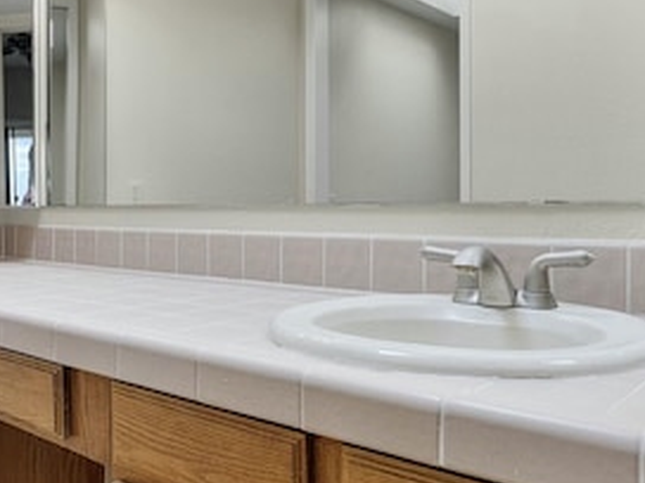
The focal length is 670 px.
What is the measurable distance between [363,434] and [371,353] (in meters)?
0.08

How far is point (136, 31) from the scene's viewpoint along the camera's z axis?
167 centimetres

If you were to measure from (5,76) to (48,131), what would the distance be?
21cm

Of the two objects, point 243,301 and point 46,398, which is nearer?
point 46,398

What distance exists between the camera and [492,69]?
1144 millimetres

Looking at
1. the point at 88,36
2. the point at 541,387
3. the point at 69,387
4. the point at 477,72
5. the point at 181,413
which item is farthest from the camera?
the point at 88,36

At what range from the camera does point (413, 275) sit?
1250 mm

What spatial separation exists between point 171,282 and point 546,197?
2.60ft

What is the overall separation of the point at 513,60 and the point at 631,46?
0.17 meters

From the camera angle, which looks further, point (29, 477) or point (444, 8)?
point (29, 477)

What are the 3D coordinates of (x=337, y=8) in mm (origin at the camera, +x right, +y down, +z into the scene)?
(25, -462, 1311)

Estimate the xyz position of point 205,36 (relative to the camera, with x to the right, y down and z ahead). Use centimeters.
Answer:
(-28, -48, 152)

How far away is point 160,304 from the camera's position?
1.15 metres

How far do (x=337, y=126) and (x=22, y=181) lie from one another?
1102 millimetres

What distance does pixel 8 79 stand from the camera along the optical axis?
1893 mm

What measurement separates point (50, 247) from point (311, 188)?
96cm

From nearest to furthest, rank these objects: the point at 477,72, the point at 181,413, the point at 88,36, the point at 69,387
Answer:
the point at 181,413, the point at 69,387, the point at 477,72, the point at 88,36

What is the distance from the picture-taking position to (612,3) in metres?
1.05

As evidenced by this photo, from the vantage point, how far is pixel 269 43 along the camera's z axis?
140 cm

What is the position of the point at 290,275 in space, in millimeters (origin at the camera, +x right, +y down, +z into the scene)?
(-74, 69, 1413)

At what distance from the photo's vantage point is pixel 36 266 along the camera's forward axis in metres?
1.83

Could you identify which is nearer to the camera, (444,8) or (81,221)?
(444,8)

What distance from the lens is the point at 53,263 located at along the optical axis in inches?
73.8
